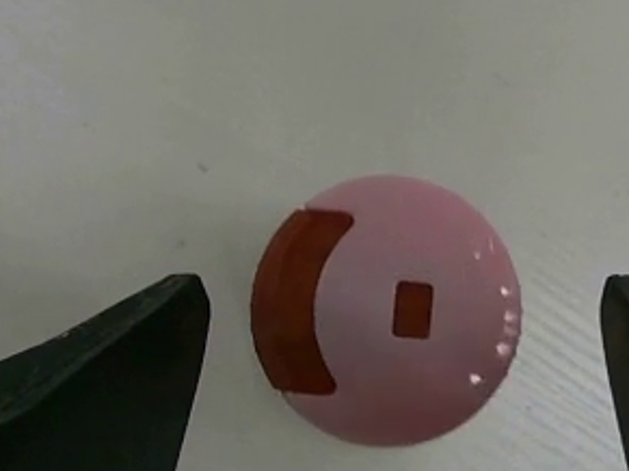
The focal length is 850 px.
true width of the pink-capped condiment bottle:
46 mm
depth of the pink-capped condiment bottle:
142 mm
